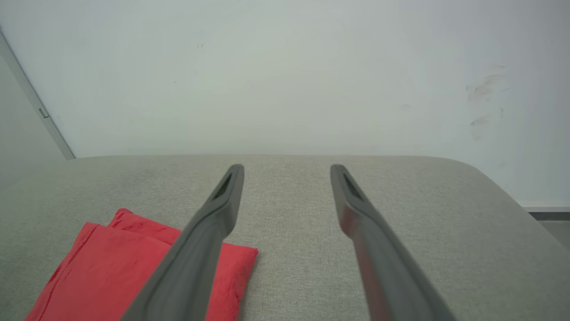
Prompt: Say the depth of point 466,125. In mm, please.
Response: 585 millimetres.

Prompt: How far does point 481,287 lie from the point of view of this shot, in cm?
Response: 22.7 centimetres.

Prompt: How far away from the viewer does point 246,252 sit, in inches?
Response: 10.2 inches.

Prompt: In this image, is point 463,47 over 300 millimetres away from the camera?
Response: Yep.

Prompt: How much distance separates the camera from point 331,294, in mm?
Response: 233 millimetres.

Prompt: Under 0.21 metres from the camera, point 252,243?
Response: Nope.

